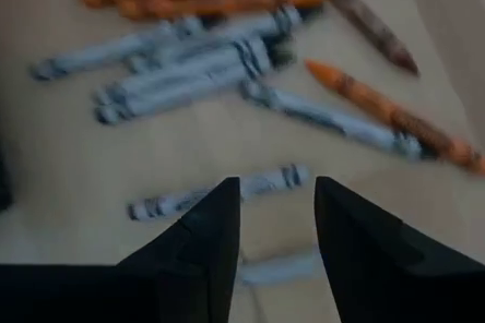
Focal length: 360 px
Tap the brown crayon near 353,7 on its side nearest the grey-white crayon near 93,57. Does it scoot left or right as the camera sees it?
Right

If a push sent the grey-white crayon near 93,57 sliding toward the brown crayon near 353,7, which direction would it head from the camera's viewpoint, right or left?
Right

